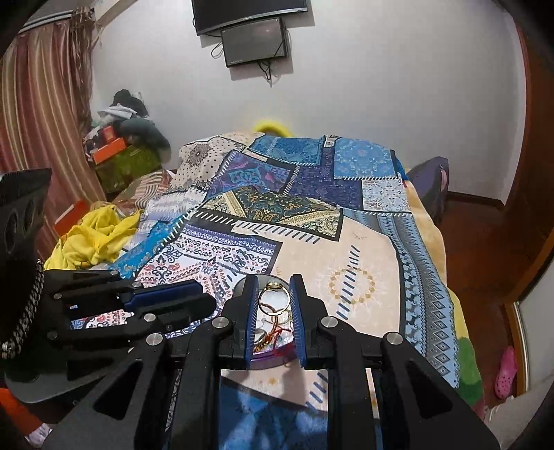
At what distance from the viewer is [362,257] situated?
263mm

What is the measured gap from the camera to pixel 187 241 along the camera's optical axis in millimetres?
328

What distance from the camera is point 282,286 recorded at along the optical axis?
223 mm

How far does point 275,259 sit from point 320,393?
18.0cm

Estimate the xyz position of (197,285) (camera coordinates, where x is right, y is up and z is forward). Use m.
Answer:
(-0.053, -0.041, 0.146)

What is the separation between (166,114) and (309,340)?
6.063 feet

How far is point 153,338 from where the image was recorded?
6.4 centimetres

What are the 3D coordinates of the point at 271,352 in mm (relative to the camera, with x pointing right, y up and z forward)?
(2, -101, 155)

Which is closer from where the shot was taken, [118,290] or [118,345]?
[118,345]

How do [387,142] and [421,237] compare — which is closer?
[421,237]

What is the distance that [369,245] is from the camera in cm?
28.1

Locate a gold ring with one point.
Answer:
(273, 298)

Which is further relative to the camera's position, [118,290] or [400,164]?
[400,164]

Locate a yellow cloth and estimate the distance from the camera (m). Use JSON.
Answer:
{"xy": [97, 235], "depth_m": 0.515}

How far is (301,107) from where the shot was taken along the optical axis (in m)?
1.19

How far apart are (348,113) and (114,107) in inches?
70.14

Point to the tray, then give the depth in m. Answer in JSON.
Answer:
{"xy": [262, 356], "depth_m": 0.157}

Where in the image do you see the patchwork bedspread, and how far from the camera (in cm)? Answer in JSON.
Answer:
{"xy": [311, 221], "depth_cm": 32.5}

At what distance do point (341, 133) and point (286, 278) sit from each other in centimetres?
126.3

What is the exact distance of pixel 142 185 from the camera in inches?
41.00

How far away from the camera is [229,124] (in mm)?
1372
